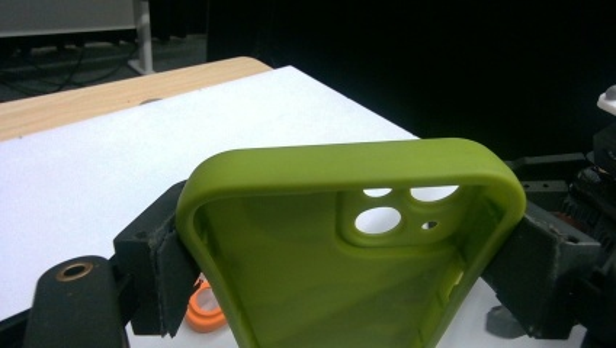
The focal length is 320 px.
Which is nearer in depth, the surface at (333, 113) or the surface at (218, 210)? the surface at (218, 210)
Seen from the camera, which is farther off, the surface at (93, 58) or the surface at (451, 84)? the surface at (93, 58)
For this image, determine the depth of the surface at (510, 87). approx. 0.698 m
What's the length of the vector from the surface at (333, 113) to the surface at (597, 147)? approx. 0.320 m
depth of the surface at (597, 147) approx. 0.191 m
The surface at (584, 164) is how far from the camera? approx. 0.197 m
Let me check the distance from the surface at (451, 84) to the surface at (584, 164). approx. 0.668 m
